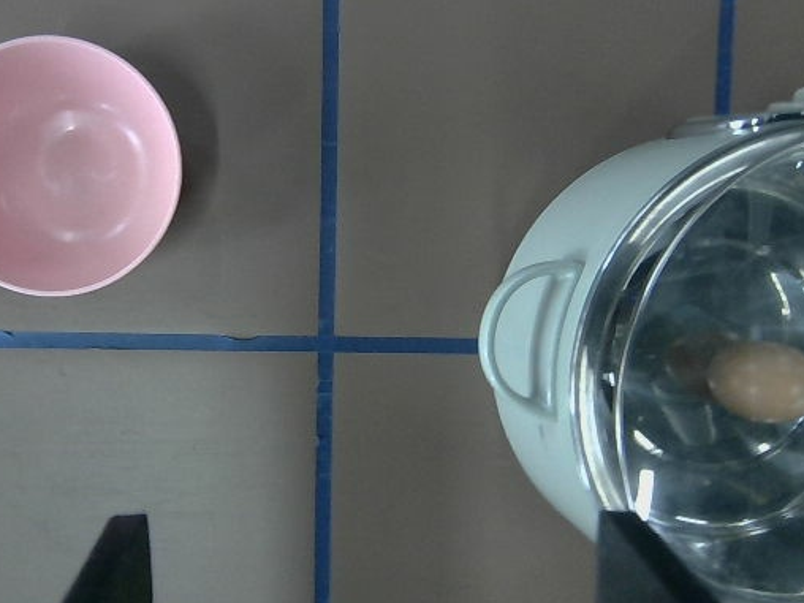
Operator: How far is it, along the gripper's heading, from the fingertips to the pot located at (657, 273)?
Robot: About 6.3 in.
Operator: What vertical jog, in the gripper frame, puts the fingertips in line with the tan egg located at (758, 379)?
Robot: 1.0 in down.
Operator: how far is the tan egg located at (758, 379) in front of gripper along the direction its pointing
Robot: About 8.8 in.
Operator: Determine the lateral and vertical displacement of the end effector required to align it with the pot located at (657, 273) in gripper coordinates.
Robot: 5.4 in right and 1.5 in up.
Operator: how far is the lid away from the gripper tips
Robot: About 12.2 in.
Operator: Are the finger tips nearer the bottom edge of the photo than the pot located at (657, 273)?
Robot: Yes.
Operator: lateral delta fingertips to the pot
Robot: 5.4 in right.
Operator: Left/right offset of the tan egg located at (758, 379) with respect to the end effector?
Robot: 8.8 in right.
